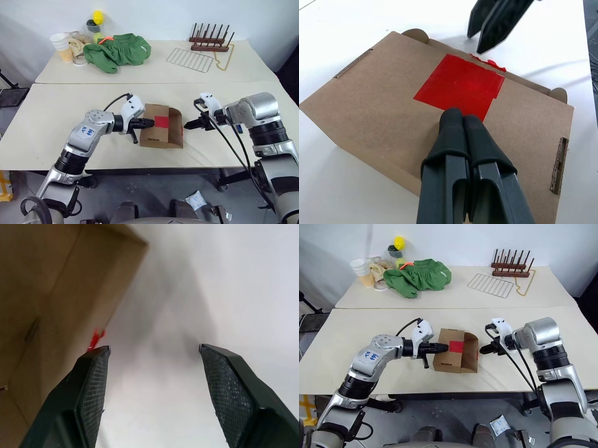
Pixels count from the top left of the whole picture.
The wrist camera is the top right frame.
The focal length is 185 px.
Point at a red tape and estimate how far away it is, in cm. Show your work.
Pixel: (460, 86)
Edge pixels: (430, 75), (492, 101)
Span in pixels = sqrt((492 - 430)^2 + (101 - 75)^2) = 67 px
Physical span ≈ 4.6 cm
Distance from the camera = focal length * physical span / span in pixels = 185 * 4.6 / 67 = 12.7 cm
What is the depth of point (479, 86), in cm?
12.7
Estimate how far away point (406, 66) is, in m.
0.129
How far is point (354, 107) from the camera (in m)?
0.107
